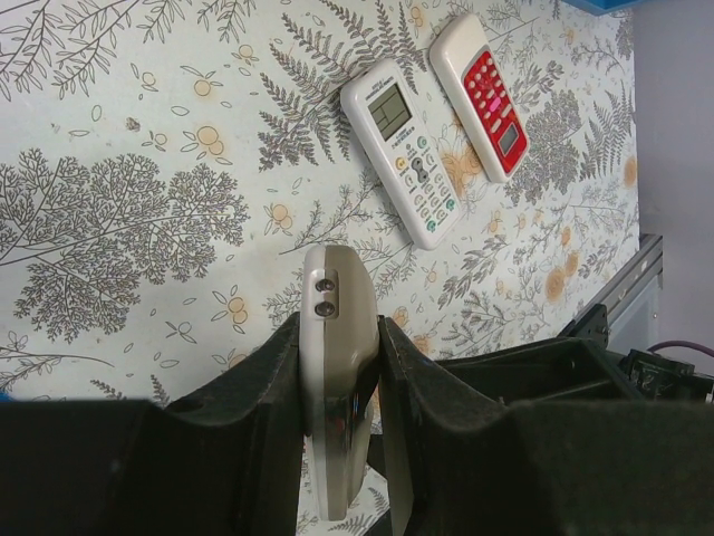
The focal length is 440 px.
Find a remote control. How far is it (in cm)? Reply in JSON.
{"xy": [377, 105], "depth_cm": 27.6}
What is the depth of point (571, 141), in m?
0.46
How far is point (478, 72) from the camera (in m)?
0.33
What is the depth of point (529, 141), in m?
0.39
